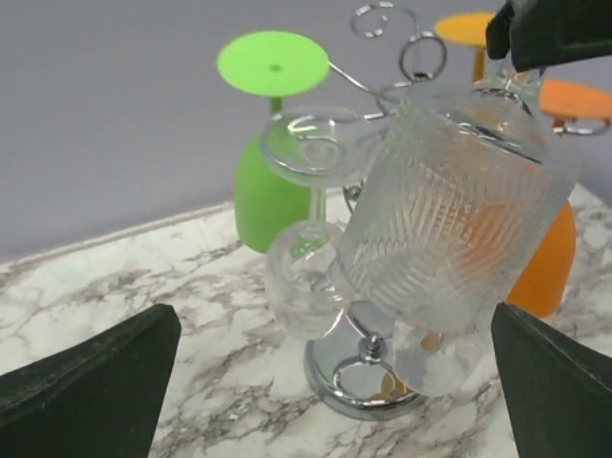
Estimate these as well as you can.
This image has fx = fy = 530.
What's the camera's distance to the surface at (581, 352)?
Answer: Roughly 10.0 cm from the viewpoint.
Compared with the surface at (423, 276), is the surface at (330, 35) closer to the camera? Yes or no?
Answer: No.
how far away is the surface at (246, 453) from the camera in this shot
Answer: Approximately 50.9 cm.
Please report the distance between the lens and the surface at (205, 6).
Answer: 59.2 cm, roughly.
Depth to the surface at (225, 22), please.
Answer: Depth: 61.4 cm.
camera to the surface at (460, 390) distance pls
Answer: The depth is 55.7 cm.
I'd like to know the distance between the surface at (225, 22) and the surface at (330, 35).
Answer: 14.2 cm
